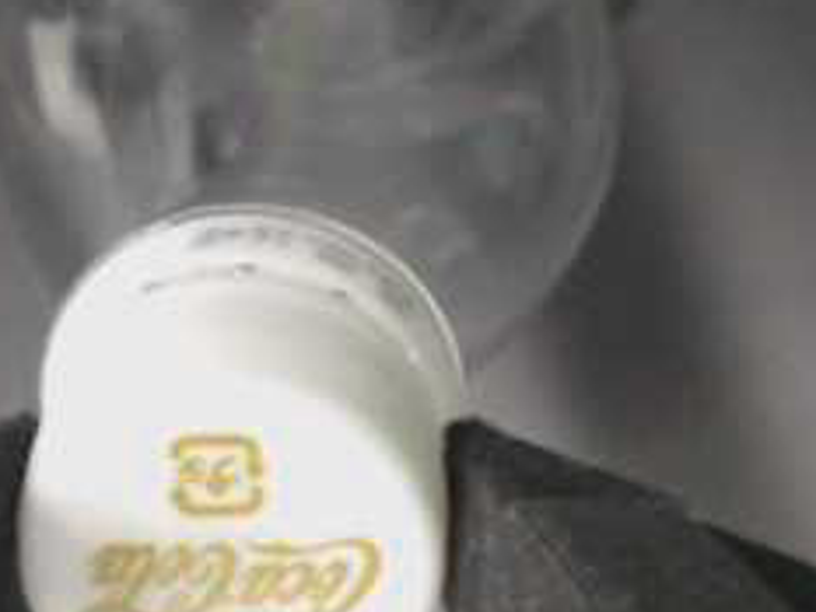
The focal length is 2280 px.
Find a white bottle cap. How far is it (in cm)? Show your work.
Location: (229, 526)
Opposite edges: (35, 447), (442, 496)
Size in pixels = √((442 − 35)² + (496 − 447)²) = 410 px
Real size ≈ 2.7 cm
Distance = focal length × real size ÷ size in pixels = 2280 × 2.7 ÷ 410 = 15.0 cm
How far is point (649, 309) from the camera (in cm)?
34.2
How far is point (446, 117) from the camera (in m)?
0.197
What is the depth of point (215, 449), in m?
0.146
